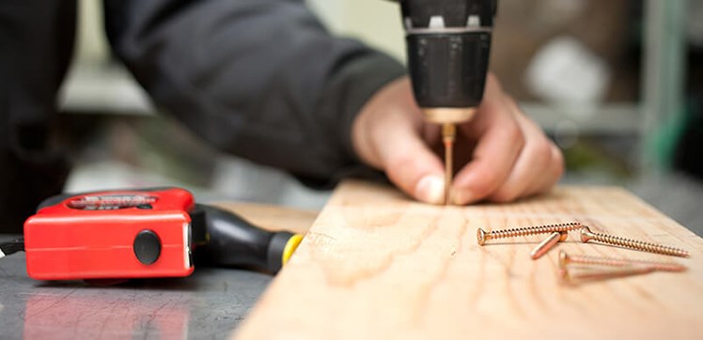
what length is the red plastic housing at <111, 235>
7.0 cm
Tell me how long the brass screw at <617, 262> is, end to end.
5.0 cm
